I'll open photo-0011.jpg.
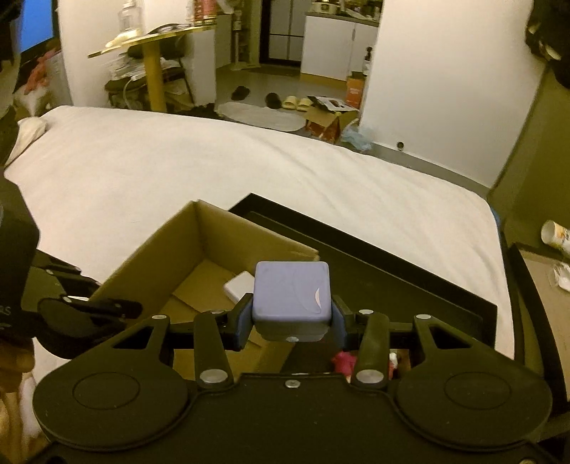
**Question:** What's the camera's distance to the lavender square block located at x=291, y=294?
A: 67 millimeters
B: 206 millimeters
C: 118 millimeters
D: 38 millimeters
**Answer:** C

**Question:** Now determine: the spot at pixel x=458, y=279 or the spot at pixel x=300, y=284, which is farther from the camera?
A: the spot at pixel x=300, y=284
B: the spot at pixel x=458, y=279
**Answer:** B

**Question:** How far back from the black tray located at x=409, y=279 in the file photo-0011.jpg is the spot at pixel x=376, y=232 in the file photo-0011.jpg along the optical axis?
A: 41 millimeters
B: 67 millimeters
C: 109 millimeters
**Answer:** B

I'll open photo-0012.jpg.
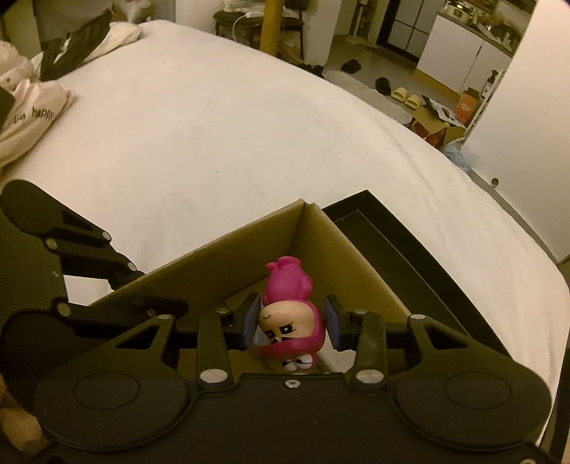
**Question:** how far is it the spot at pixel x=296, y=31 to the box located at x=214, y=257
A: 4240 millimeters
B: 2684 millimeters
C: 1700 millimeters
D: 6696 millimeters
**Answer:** C

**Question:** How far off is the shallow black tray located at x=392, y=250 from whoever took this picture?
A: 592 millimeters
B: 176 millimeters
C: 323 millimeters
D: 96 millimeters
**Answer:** C

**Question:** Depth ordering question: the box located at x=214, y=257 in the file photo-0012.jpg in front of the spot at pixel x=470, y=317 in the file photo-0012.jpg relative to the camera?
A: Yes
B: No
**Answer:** A

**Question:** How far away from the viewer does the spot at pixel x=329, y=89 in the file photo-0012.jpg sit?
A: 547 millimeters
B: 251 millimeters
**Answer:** A

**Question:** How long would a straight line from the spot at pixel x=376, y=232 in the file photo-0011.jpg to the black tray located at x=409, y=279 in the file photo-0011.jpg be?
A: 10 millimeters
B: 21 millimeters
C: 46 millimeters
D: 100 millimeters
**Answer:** D

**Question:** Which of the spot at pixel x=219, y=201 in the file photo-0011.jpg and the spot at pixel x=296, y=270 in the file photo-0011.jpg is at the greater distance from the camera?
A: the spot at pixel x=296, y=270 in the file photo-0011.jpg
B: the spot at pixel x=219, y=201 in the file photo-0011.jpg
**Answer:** B

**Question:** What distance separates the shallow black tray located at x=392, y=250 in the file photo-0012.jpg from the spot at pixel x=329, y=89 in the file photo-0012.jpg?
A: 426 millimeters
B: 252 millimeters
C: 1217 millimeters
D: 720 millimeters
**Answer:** A

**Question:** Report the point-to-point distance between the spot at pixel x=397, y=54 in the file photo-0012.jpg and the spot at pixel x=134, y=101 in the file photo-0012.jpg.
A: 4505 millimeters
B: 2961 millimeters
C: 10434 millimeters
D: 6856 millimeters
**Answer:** B

